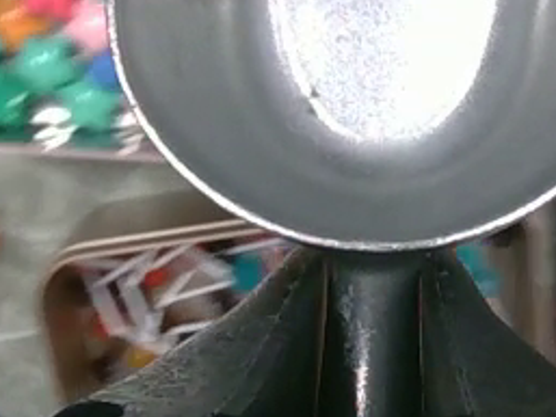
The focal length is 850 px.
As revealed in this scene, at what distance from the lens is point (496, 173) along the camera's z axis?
0.121m

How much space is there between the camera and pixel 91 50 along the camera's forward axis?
0.328m

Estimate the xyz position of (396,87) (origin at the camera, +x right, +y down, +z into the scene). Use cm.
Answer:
(1.9, -1.9, 13.3)

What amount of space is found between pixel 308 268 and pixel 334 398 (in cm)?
2.4

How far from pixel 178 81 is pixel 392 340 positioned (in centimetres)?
4.8

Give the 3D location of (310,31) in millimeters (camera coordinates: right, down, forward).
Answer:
(5, -29, 136)

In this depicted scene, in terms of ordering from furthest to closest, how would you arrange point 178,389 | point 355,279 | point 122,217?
point 122,217 > point 355,279 > point 178,389

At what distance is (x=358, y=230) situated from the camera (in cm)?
11.8

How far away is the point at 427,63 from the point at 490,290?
0.245m

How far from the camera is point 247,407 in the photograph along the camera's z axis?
0.258 feet

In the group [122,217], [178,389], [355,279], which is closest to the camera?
[178,389]

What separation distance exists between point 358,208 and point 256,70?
29 millimetres

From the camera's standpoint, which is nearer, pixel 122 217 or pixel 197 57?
pixel 197 57

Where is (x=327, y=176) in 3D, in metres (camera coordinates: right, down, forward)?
(0.008, -0.005, 0.127)

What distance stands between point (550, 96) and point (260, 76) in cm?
4.5

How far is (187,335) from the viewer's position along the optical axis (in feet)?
1.191

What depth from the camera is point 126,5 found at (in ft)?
0.405

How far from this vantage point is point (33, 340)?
1.251 feet

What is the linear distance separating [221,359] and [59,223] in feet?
0.929

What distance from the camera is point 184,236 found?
0.997 feet

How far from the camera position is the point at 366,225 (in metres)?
0.118

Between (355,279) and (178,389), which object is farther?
(355,279)

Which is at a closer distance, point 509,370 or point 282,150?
point 509,370
